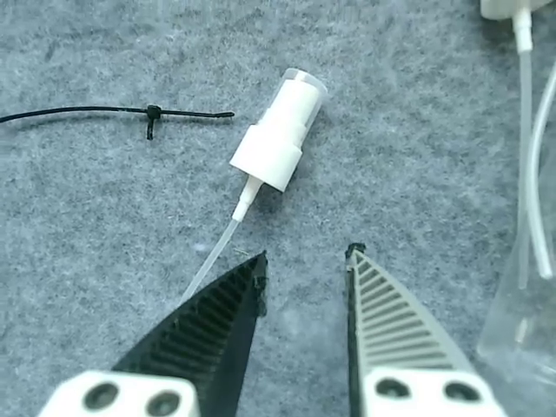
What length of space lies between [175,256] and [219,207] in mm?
29

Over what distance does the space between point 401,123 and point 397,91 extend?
0.040ft

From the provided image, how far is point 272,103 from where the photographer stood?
0.478 feet

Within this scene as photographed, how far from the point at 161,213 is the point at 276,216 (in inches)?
2.00

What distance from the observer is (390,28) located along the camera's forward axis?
0.149 metres

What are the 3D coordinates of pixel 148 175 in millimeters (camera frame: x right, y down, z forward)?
(-56, -15, 170)

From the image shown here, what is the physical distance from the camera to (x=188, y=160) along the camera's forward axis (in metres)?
0.166

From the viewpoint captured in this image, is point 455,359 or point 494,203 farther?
point 494,203

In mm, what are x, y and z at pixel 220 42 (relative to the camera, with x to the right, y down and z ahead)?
(-24, -69, 163)

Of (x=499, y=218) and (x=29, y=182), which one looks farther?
(x=29, y=182)

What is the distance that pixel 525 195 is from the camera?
0.140 meters

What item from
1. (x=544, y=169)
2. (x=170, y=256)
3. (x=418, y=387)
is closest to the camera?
(x=418, y=387)

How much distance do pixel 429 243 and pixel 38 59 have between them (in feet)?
0.622

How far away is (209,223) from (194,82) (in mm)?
60

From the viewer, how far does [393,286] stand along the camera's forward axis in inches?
4.29

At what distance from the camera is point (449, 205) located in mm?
146

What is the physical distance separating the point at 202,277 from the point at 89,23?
124 millimetres

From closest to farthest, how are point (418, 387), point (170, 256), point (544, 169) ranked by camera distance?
point (418, 387)
point (544, 169)
point (170, 256)

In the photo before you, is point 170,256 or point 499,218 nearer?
point 499,218

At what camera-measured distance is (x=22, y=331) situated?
0.183 meters

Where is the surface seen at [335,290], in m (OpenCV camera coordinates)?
(0.023, 0.032, 0.154)

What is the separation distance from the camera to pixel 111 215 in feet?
0.571

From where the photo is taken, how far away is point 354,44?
15.2cm
